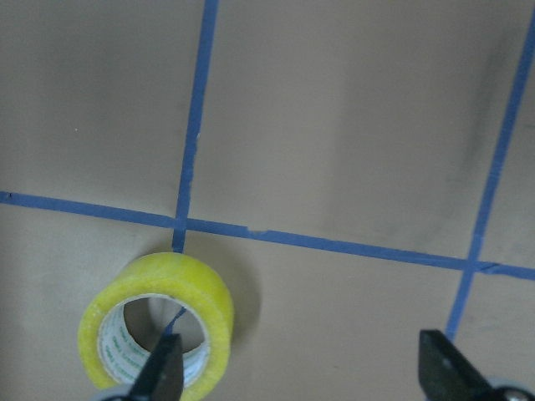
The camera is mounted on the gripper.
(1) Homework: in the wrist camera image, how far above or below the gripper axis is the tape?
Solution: 7.4 centimetres down.
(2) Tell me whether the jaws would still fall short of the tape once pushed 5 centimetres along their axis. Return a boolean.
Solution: True
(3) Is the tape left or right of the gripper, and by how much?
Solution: 13.2 centimetres left.
